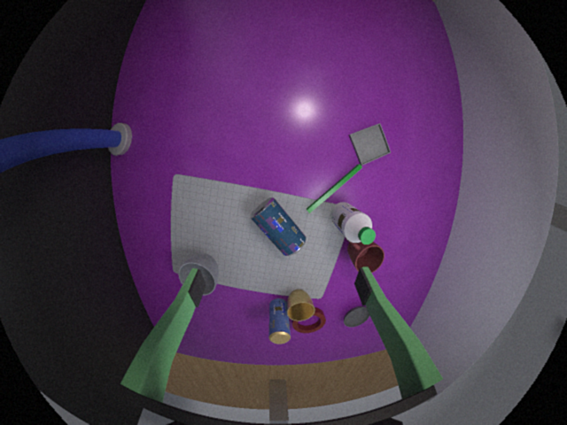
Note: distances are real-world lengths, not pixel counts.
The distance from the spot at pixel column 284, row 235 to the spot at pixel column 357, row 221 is 15 centimeters.
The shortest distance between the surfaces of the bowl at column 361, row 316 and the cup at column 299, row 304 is 15 centimeters.
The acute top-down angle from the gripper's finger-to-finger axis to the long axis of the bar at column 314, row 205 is 41 deg.
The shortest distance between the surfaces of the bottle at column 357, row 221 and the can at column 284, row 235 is 7 centimeters.
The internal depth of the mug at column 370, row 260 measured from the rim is 7 centimeters.
